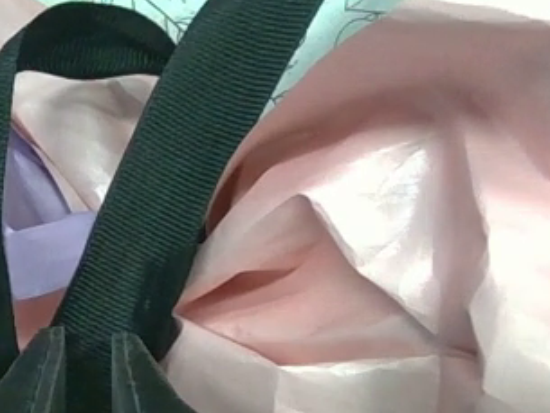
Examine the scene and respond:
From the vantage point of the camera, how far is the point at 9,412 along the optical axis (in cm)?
9.5

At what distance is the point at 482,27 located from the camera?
9.5 cm

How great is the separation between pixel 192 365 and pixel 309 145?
0.04 m

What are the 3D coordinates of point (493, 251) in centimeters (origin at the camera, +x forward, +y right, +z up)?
(10.8, 2.7, -0.6)

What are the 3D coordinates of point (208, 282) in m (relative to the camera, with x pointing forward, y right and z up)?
(0.141, -0.012, -0.014)

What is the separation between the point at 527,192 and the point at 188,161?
5.6 cm

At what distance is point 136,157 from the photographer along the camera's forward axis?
0.14 metres

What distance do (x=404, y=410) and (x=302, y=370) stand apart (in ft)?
0.06

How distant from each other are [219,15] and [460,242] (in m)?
0.06

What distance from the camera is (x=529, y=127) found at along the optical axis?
0.11 meters

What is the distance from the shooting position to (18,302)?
14.4 centimetres

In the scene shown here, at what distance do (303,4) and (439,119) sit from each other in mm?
38

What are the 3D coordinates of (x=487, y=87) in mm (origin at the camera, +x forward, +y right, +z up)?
(107, 26, 15)

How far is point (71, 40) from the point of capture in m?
0.15

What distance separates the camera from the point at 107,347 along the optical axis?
138mm

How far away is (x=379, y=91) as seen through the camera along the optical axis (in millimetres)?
118

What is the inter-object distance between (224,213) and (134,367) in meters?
0.04

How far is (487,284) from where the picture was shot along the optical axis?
0.352ft
